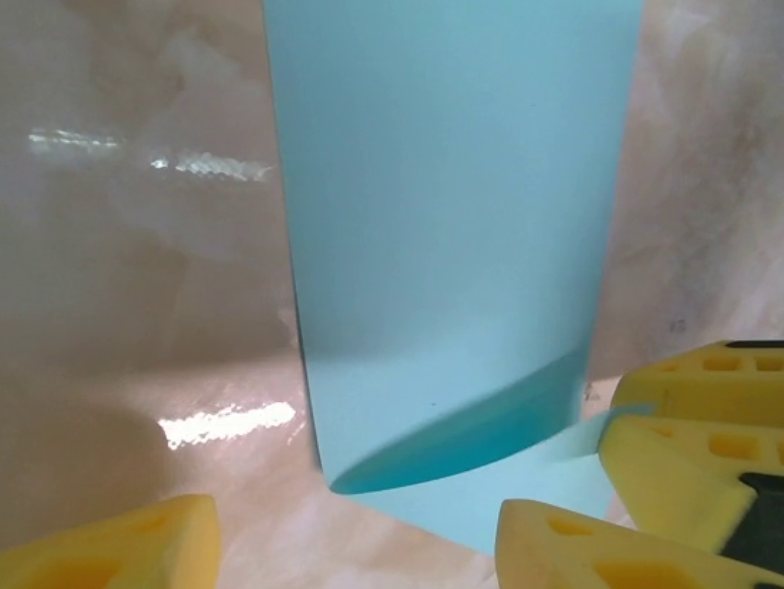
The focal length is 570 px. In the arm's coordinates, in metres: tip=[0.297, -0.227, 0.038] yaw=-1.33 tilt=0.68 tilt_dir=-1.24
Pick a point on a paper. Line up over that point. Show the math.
Paper: pixel (451, 101)
Going straight down, the gripper lands at: (278, 452)
Gap right in the picture: about 0.041 m
Gap up in the picture: about 0.065 m
Picture right, in the arm's axes = (cos(yaw), sin(yaw)) = (cos(-1.33), sin(-1.33)) = (0.238, -0.971)
Picture up, in the arm's axes = (-sin(yaw), cos(yaw)) = (0.971, 0.238)
Move = gap right * picture right + gap up * picture up = 0.041 * (0.238, -0.971) + 0.065 * (0.971, 0.238) = (0.073, -0.024) m
Goal = tip + move = (0.297, -0.227) + (0.073, -0.024) = (0.370, -0.251) m
Distance to move = sqrt(0.073^2 + (-0.024)^2) = 0.077 m
Lined up already (within 0.02 m)? 0.077 >= 0.02, so no
